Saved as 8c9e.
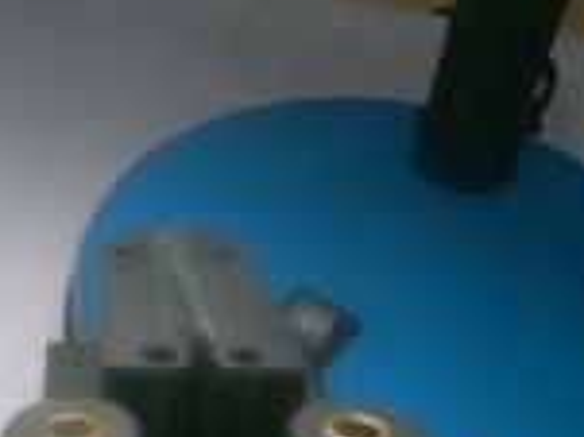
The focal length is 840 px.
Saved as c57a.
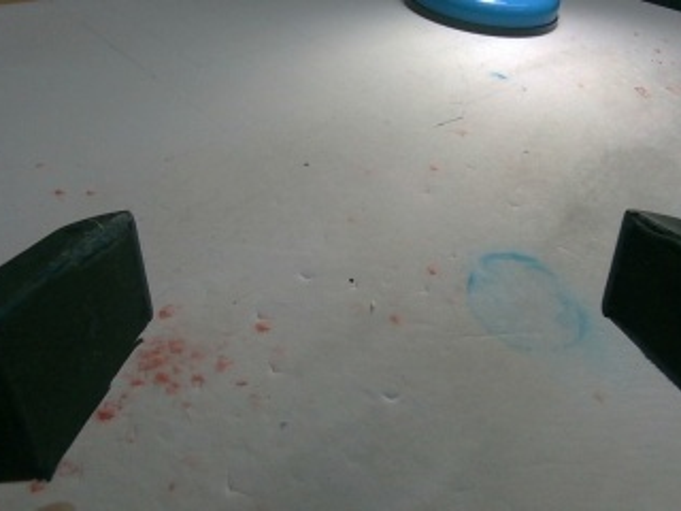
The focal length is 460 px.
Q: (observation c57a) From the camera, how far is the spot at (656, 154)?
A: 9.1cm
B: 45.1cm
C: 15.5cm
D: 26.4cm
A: D
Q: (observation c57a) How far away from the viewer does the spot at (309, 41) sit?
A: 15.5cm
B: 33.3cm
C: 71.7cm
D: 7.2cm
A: B
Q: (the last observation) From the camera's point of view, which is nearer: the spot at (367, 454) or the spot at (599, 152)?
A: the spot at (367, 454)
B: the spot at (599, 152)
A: A
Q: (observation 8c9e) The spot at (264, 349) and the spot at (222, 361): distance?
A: 0.5cm.
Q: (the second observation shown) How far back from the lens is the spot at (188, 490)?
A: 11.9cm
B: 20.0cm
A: A
